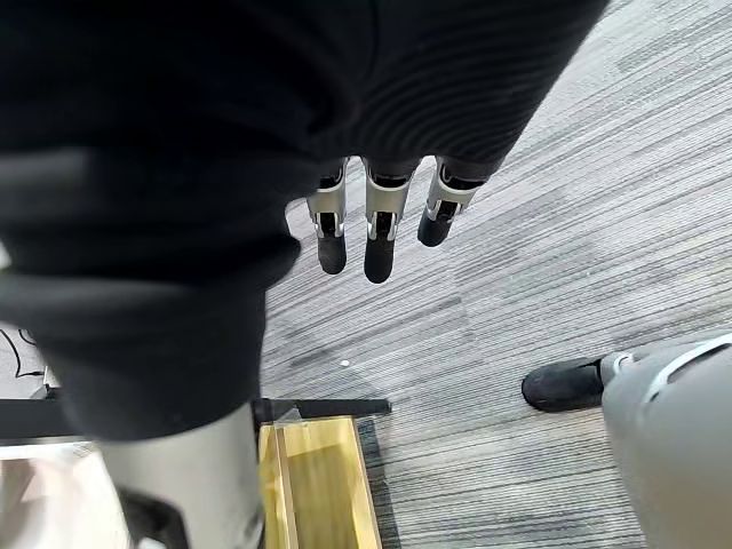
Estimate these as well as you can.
From the look of it, the striped grey carpet at pixel column 549, row 229 is 0.565 metres from the camera.
The straight-line distance between the striped grey carpet at pixel column 549, row 229 and the spot at column 565, row 455 is 0.343 metres.
The photo places the spot at column 619, row 408 at a depth of 0.171 metres.
Measured in 3D, the distance from the spot at column 447, row 215 to the spot at column 707, row 378 is 0.107 metres.
